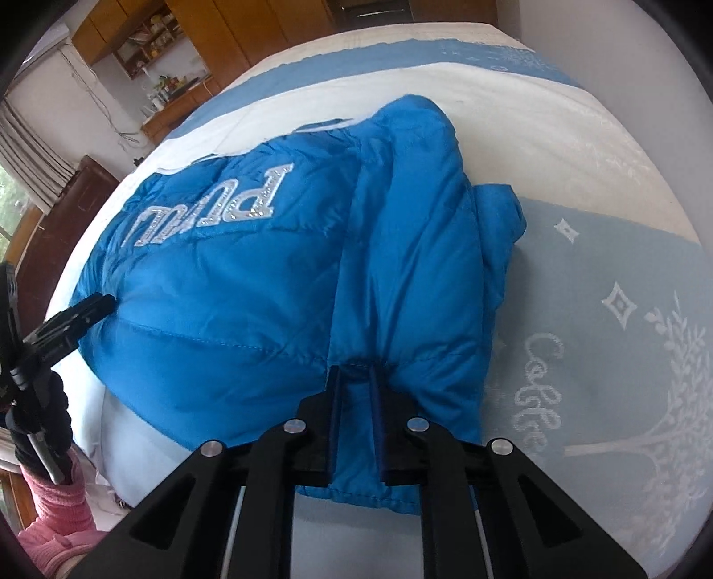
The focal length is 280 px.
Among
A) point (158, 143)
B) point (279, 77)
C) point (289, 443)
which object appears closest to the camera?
point (289, 443)

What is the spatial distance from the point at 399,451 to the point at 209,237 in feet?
0.518

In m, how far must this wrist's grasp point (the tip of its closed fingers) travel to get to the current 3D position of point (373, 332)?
0.025

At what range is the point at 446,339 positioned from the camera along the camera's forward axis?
107 millimetres

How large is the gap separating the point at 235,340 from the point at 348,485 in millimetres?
86

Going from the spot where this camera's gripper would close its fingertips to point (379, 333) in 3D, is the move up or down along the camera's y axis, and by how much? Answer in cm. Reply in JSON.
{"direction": "up", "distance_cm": 2.3}

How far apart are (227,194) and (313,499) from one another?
0.662 feet

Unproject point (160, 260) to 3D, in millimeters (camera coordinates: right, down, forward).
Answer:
(-141, -30, 158)

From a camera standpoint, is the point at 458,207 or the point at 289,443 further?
the point at 458,207

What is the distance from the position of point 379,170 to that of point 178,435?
0.196 meters

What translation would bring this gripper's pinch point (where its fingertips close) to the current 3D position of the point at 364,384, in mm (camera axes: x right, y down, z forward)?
(2, -1, -13)

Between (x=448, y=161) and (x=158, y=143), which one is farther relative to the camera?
(x=158, y=143)

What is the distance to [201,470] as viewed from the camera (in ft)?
0.177

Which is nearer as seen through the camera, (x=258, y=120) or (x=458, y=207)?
(x=458, y=207)

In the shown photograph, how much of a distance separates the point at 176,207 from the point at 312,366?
0.203 meters

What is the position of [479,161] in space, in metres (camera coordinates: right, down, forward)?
(0.103, -0.119, 0.191)

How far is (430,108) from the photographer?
0.470 feet

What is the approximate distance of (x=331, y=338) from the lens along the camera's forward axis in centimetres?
12.3

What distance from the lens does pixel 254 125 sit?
0.344 meters

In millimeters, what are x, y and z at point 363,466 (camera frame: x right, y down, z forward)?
(3, 68, 99)

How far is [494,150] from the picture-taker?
19.4 cm

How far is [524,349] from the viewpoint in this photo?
0.126 metres

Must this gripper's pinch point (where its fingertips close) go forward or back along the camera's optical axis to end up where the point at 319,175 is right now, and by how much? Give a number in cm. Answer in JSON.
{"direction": "forward", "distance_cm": 2.4}

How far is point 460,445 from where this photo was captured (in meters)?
0.065

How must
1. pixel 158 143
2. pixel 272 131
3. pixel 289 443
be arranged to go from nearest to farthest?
pixel 289 443 → pixel 272 131 → pixel 158 143

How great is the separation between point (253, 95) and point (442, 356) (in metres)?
0.638

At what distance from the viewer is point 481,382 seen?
10.4cm
